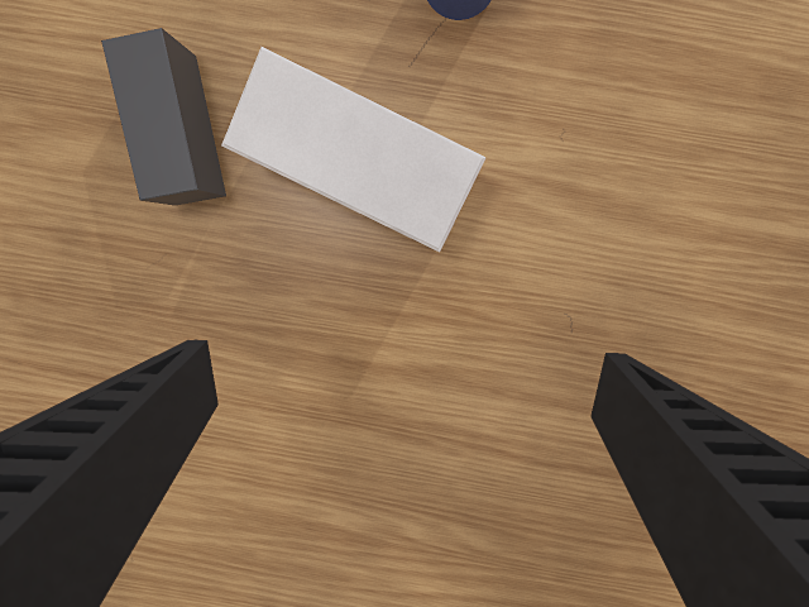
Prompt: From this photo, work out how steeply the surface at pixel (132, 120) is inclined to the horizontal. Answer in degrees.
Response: 0°

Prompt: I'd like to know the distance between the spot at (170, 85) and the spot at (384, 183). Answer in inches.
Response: 3.5 inches

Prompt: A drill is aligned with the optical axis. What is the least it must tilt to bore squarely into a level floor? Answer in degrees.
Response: 8°

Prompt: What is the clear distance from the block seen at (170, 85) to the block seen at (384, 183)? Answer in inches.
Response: 0.7 inches

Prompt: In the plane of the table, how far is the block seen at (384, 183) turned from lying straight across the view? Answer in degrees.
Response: 26°

